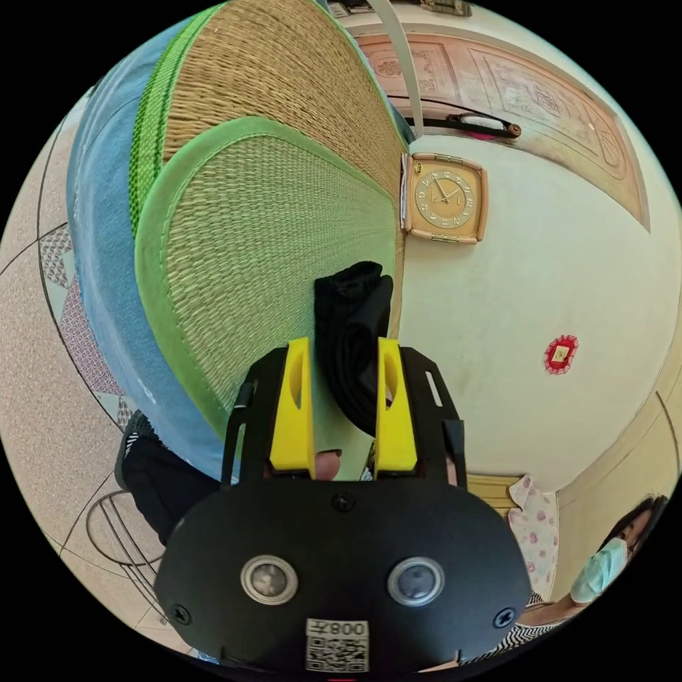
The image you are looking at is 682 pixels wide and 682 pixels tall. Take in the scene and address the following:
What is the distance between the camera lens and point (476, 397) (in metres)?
1.070

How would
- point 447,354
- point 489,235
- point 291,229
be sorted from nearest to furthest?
point 291,229 → point 489,235 → point 447,354

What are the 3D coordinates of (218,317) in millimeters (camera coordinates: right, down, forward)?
(-69, -14, 103)

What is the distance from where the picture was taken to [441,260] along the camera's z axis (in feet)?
2.770

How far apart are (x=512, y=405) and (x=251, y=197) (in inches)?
60.15

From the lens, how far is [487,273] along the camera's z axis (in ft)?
2.547

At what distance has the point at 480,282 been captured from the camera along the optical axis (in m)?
0.809

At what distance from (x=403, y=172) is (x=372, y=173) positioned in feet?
1.488

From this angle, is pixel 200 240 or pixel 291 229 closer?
pixel 200 240

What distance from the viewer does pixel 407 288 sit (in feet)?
3.203

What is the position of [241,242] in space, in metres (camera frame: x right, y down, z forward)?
(-0.060, -0.059, 0.107)

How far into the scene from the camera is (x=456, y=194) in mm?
645

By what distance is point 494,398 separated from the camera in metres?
1.018

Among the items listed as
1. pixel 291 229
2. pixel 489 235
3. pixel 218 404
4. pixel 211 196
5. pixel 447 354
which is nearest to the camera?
pixel 211 196

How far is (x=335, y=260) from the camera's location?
0.248m

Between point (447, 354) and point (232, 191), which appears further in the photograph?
point (447, 354)

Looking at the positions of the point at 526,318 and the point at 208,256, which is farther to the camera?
the point at 526,318

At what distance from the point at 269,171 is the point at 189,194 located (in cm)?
6.6

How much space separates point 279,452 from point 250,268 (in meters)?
0.108

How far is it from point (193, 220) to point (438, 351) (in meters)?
1.161

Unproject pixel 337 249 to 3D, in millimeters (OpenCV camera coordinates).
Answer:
(-5, -117, 247)

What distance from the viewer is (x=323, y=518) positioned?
4.1cm

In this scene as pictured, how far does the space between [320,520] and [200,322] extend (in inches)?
4.02
